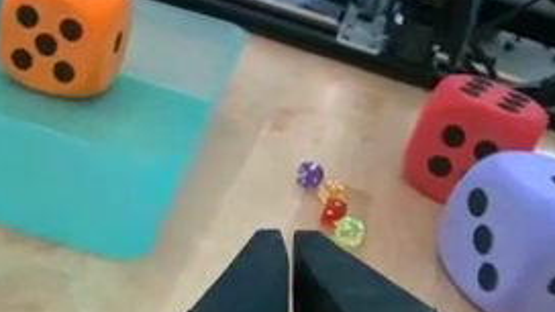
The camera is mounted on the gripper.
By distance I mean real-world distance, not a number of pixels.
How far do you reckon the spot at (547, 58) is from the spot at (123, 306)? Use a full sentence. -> Taking depth into account, the spot at (547, 58) and the spot at (123, 306) are 94.0 cm apart.
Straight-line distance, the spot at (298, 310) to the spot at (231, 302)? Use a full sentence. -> The estimated distance from the spot at (231, 302) to the spot at (298, 310) is 2.2 cm.
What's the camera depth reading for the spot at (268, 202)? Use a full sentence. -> As far as I can tell, the spot at (268, 202) is 43.1 cm from the camera.
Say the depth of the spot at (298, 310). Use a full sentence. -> Looking through the camera, the spot at (298, 310) is about 9.8 cm away.
